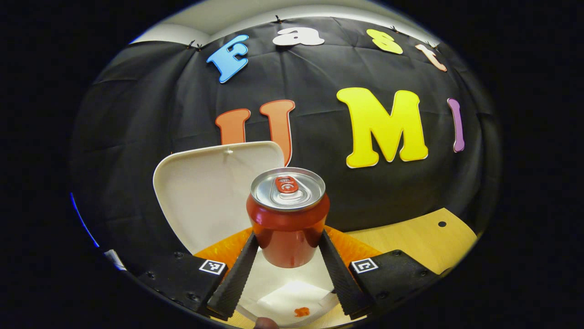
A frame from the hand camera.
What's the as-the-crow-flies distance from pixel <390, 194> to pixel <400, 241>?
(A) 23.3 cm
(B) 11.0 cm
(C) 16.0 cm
A

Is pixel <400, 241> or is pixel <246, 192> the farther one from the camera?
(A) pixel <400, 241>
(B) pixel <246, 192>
A

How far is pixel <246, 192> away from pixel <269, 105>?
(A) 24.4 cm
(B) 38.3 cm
B

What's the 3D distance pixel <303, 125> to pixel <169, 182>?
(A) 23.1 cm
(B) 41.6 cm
B

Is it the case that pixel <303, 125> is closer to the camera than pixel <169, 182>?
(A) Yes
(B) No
B

